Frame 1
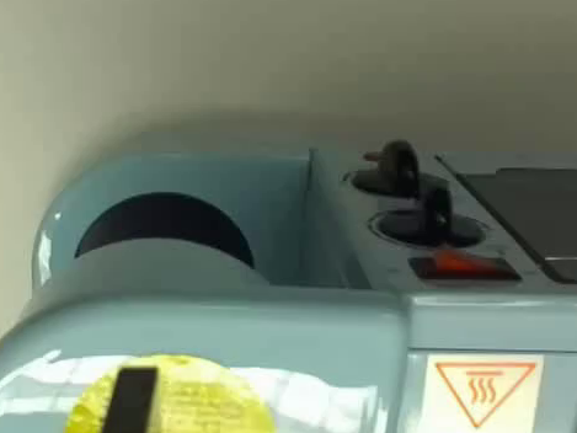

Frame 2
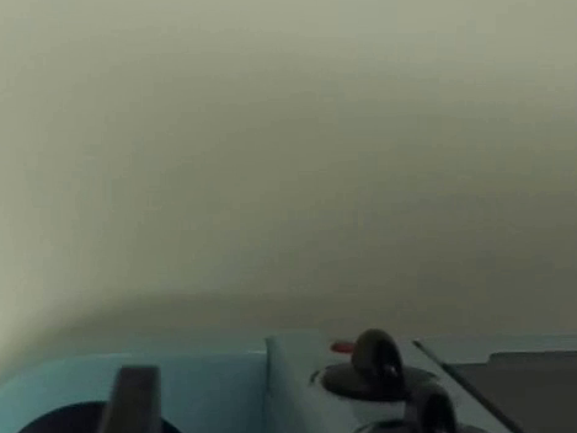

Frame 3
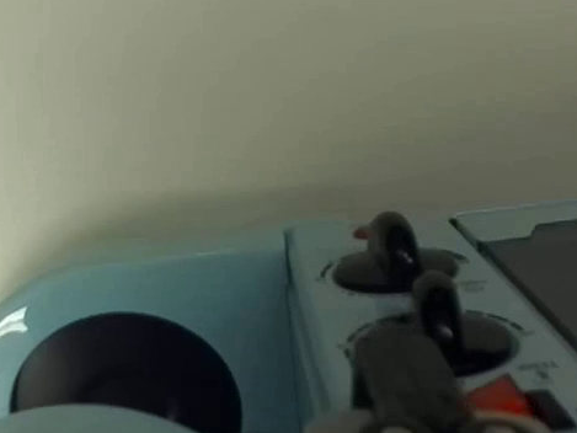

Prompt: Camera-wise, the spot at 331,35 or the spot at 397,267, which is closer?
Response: the spot at 397,267

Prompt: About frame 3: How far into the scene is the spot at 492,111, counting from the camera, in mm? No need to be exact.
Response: 354mm

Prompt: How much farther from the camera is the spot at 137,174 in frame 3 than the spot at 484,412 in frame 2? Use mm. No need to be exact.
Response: 66mm

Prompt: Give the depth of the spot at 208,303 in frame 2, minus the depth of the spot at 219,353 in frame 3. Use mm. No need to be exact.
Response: 50mm

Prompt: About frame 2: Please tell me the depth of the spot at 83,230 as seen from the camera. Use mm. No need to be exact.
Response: 368mm

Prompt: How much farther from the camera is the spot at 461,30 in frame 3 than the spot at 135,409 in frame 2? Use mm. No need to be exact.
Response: 209mm

